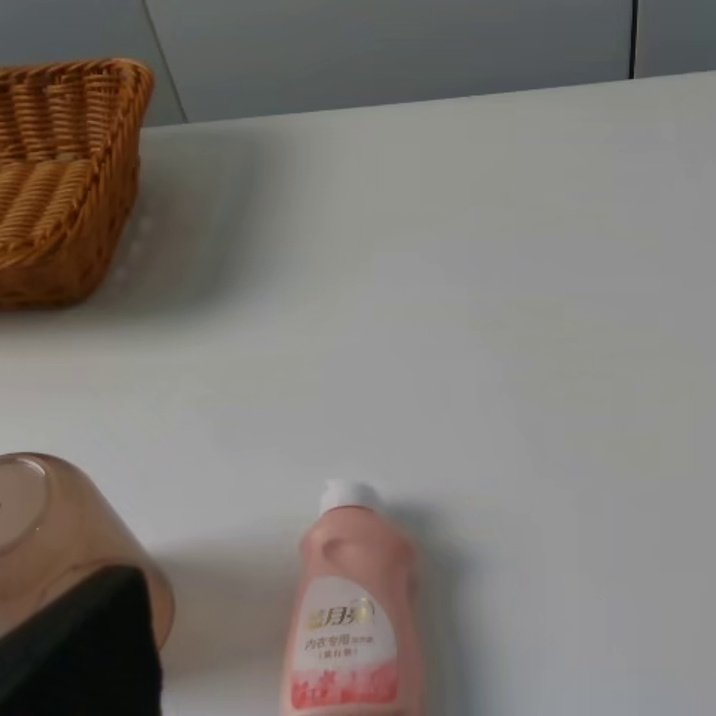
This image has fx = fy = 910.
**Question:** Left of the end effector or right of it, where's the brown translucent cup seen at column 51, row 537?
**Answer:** Left

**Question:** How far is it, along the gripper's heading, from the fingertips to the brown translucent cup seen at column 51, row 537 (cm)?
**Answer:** ~18.6 centimetres

